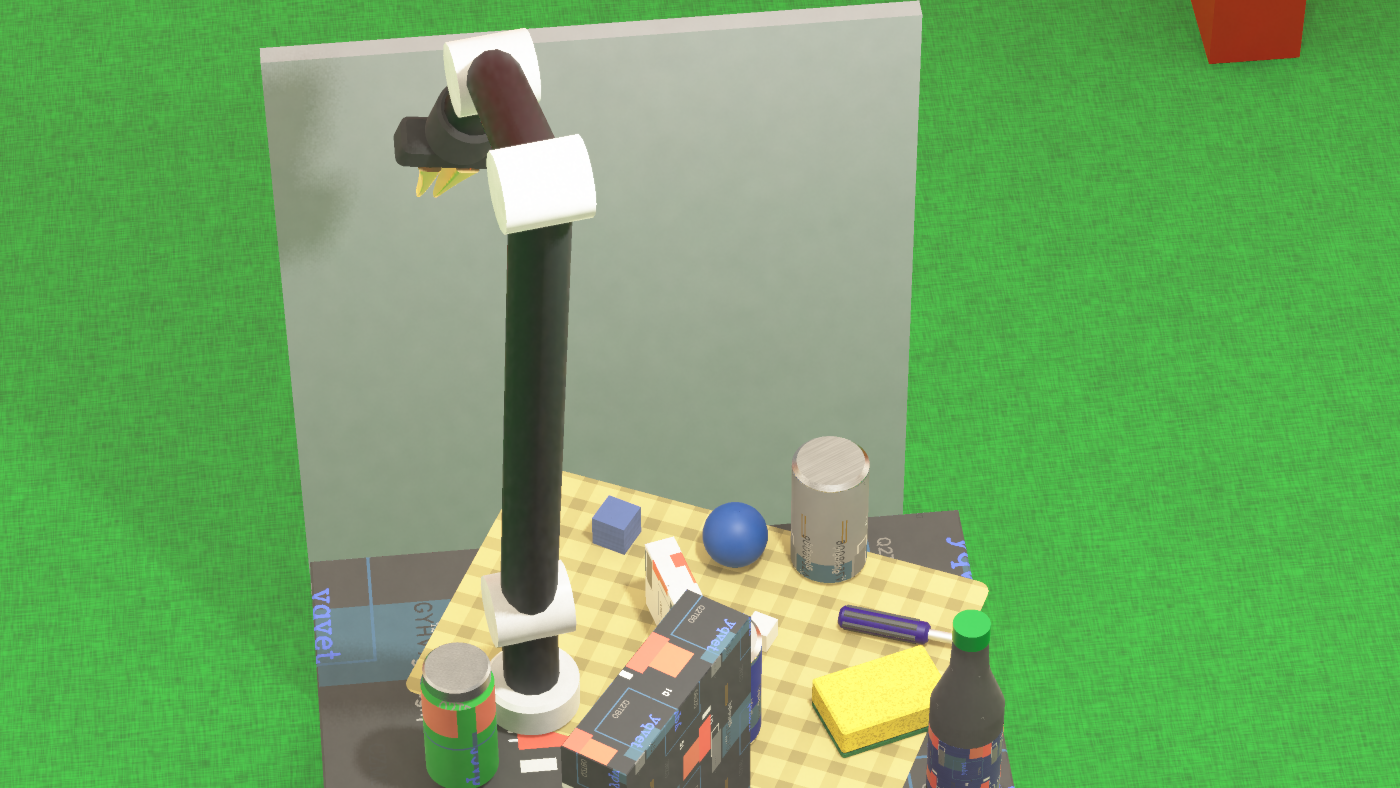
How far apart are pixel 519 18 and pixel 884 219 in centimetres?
126.0

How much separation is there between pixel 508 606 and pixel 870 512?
2.798 ft

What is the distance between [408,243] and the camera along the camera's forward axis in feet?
13.62

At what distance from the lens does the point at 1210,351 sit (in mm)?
4955

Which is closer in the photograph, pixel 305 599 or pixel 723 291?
pixel 723 291

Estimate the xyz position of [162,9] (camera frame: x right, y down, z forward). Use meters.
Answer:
(-0.638, -0.456, 5.373)

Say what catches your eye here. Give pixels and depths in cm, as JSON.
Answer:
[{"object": "block", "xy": [616, 525], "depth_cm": 390.4}, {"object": "screwdriver", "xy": [889, 626], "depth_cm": 383.8}]

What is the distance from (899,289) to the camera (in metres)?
4.26

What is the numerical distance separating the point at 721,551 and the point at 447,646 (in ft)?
1.01

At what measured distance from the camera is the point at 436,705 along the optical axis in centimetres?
366.1

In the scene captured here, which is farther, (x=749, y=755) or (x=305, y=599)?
(x=305, y=599)

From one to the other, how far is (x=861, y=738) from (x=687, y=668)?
13.07 inches

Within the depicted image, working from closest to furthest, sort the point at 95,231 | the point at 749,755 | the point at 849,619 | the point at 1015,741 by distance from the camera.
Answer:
the point at 749,755 → the point at 849,619 → the point at 1015,741 → the point at 95,231

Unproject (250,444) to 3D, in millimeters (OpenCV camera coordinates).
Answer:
(-483, 54, 4861)

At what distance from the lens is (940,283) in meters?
5.03

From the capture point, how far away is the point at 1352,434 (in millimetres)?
4864

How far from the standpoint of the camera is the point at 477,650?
367.7 centimetres

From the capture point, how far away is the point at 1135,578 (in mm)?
4717
